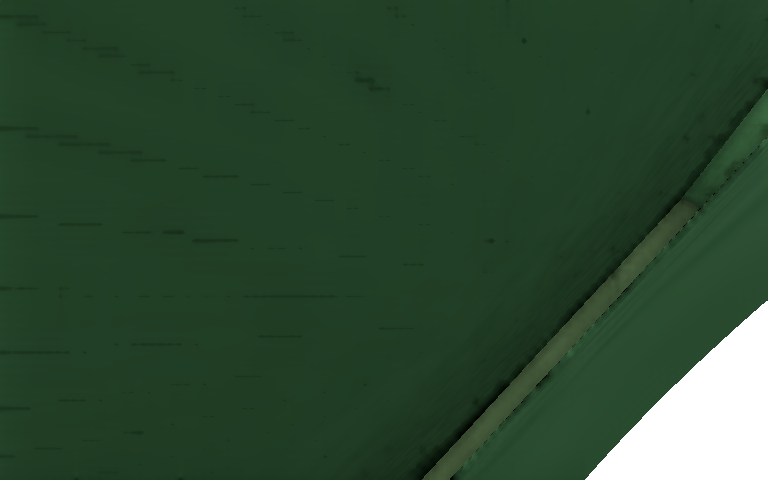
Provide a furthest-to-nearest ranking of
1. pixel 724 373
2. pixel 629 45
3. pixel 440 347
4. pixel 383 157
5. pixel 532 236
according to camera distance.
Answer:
pixel 724 373
pixel 440 347
pixel 532 236
pixel 629 45
pixel 383 157

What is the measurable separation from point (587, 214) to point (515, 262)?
13.0 cm

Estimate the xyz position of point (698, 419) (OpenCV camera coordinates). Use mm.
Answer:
(1043, 595, 1085)

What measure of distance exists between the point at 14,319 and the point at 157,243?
0.026m

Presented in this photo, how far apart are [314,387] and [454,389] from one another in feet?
1.156

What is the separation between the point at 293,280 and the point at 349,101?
0.056 metres

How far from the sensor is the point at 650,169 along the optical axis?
417 millimetres

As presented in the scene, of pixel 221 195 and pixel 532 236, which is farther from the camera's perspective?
pixel 532 236

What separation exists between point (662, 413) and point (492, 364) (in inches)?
40.28

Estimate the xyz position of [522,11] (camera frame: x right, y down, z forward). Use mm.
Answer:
(41, -68, 98)

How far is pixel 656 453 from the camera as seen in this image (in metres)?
1.094

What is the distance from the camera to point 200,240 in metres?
0.075

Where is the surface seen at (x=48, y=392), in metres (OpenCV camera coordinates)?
(-0.075, 0.034, 0.073)

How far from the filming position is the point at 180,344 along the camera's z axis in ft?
0.293

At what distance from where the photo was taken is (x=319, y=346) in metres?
0.139

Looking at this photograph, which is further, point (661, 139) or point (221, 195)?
point (661, 139)

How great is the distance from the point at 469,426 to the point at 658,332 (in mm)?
1473

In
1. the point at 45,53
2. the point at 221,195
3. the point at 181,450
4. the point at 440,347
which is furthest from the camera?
the point at 440,347

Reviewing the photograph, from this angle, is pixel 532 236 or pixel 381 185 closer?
pixel 381 185

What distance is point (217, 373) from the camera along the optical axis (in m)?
0.107

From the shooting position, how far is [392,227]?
0.122m

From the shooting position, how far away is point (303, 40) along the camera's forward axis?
6.4 centimetres

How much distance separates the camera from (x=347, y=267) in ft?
0.388
